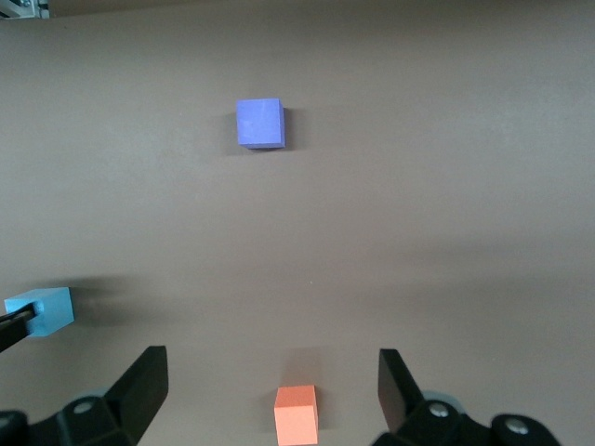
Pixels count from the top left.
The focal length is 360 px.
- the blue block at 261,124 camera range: 49.4cm
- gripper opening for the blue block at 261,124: 6.5cm
